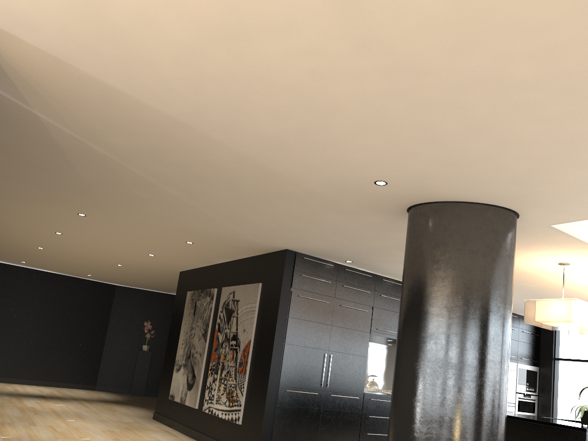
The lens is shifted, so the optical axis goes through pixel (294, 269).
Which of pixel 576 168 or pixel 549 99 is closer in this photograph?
pixel 549 99

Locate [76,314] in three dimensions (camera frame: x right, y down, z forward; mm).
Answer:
(-5476, 1153, 12739)

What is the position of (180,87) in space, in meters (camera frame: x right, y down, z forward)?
(-0.66, -1.04, 2.91)

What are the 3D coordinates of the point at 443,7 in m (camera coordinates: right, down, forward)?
(0.60, -1.04, 2.03)

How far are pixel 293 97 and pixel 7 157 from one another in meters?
3.04

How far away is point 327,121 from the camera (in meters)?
3.08

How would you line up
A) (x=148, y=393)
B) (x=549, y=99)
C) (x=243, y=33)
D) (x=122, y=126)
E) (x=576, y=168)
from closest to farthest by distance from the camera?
1. (x=243, y=33)
2. (x=549, y=99)
3. (x=576, y=168)
4. (x=122, y=126)
5. (x=148, y=393)

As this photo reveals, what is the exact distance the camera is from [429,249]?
4.12 meters

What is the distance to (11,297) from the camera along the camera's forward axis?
11980 millimetres

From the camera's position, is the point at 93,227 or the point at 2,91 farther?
the point at 93,227

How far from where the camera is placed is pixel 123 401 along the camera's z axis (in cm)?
1126

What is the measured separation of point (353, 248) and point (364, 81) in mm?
3574

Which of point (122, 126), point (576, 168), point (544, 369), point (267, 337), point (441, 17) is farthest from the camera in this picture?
point (544, 369)

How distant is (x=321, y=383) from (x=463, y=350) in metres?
3.09

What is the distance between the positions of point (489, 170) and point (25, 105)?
317 centimetres

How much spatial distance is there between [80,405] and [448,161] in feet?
28.6

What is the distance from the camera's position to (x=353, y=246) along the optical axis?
6.01 metres

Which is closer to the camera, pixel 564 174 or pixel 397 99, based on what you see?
pixel 397 99

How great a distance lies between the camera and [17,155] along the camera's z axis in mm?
4421

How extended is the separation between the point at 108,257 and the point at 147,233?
2.74 meters

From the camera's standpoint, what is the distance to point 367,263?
6.79 meters

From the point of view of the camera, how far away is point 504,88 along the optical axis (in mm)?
2509

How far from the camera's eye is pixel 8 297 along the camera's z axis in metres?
11.9
